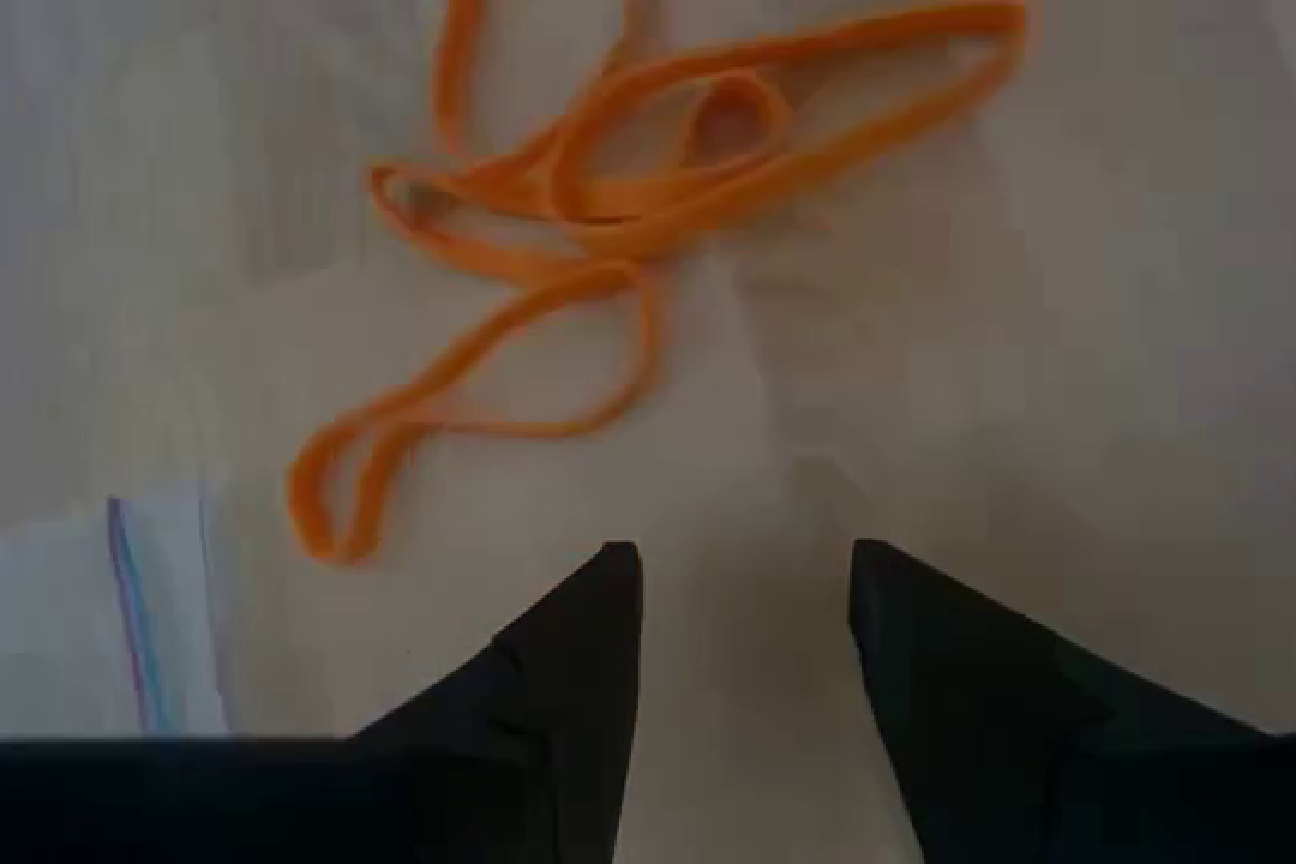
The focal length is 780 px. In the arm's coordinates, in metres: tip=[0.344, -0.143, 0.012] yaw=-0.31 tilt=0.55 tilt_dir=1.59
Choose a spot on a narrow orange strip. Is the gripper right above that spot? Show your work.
Narrow orange strip: pixel (634, 217)
Going straight down, the gripper lands at: (763, 573)
Gap right in the picture ≈ -0.020 m
Gap up in the picture ≈ 0.059 m
Picture right, in the arm's axes = (cos(yaw), sin(yaw)) = (cos(-0.31), sin(-0.31)) = (0.952, -0.305)
Picture up, in the arm's axes = (-sin(yaw), cos(yaw)) = (0.305, 0.952)
Move = gap right * picture right + gap up * picture up = -0.020 * (0.952, -0.305) + 0.059 * (0.305, 0.952) = (-0.001, 0.062) m
New position = tip + move = (0.344, -0.143) + (-0.001, 0.062) = (0.343, -0.081) m
Length of the move = sqrt((-0.001)^2 + 0.062^2) = 0.062 m
Lined up (within 0.02 m)? 0.062 >= 0.02, so no
